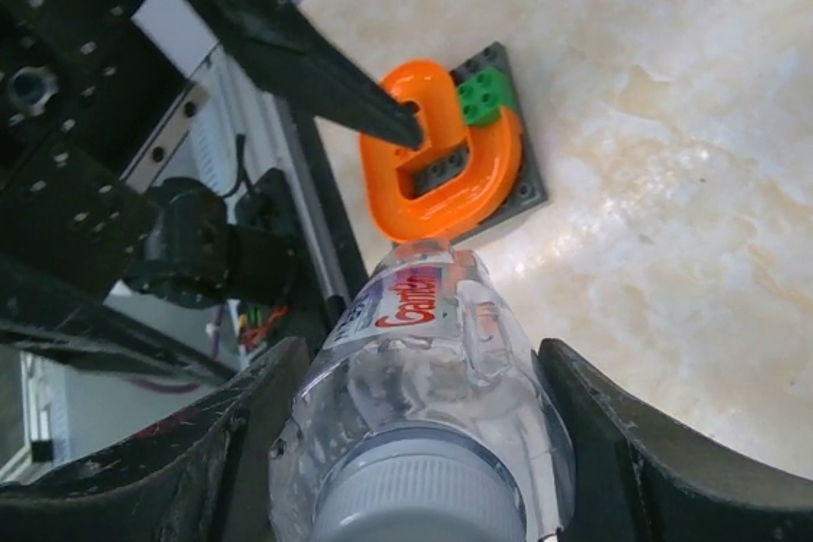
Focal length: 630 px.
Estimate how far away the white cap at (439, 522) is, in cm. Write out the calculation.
True size: about 2.8 cm
Edges: (314, 522), (522, 522)
Apparent size = 522 - 314 = 208 px
Distance from the camera = focal length * true size / apparent size = 630 * 2.8 / 208 = 8.5 cm
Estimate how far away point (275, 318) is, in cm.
54.2
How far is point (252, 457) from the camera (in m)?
0.096
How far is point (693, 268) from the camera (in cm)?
34.6
